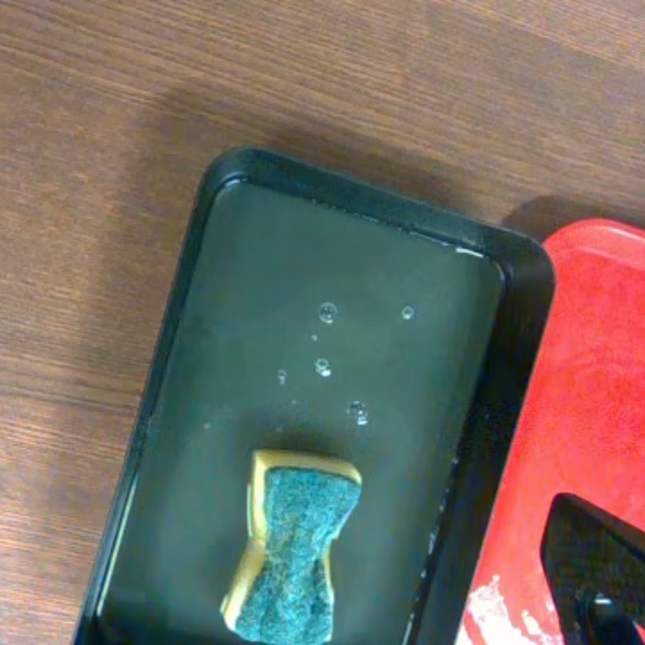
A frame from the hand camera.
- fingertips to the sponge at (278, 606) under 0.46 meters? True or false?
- True.
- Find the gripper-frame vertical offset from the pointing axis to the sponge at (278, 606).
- Down 0.187 meters.
